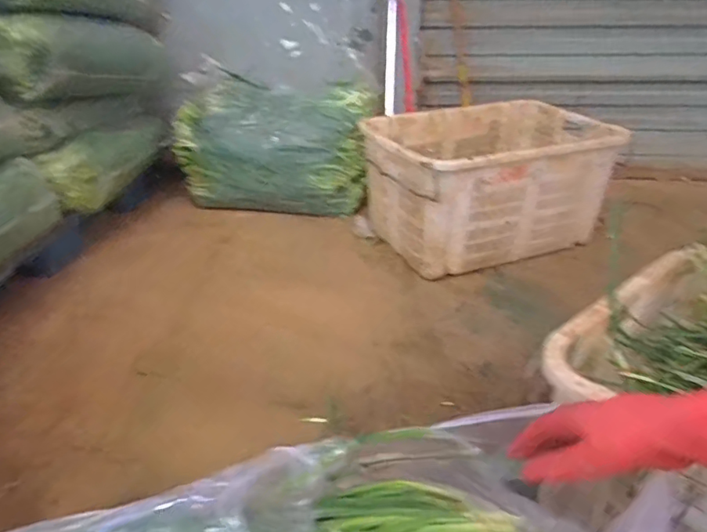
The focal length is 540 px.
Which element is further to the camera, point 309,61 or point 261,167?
point 309,61

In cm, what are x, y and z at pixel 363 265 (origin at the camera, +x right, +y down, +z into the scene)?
(2.8, -0.2, 145.5)

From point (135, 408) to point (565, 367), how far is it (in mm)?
787

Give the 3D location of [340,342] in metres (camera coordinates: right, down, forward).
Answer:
(-0.030, 0.177, 1.236)

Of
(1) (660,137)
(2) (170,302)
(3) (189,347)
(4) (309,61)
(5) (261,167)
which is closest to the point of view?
(3) (189,347)

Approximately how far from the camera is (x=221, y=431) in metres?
0.988

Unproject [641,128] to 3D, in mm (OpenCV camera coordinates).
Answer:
(1093, -523, 2030)

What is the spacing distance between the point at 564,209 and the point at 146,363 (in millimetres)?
1131

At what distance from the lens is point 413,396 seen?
107.1cm

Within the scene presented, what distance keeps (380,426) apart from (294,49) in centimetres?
134.4

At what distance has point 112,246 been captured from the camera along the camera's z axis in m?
1.605

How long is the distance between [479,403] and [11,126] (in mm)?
1255

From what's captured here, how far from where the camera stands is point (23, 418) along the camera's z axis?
3.321 ft

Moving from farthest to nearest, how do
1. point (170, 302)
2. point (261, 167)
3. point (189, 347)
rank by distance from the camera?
point (261, 167)
point (170, 302)
point (189, 347)

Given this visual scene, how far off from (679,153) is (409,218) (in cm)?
133.2

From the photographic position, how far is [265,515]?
0.429 meters

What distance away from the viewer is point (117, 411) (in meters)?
1.019

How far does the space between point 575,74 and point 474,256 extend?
36.56 inches

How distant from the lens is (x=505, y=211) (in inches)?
55.10

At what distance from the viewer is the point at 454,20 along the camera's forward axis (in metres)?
1.760

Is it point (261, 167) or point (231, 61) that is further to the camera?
point (231, 61)

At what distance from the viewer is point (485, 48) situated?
5.913 ft
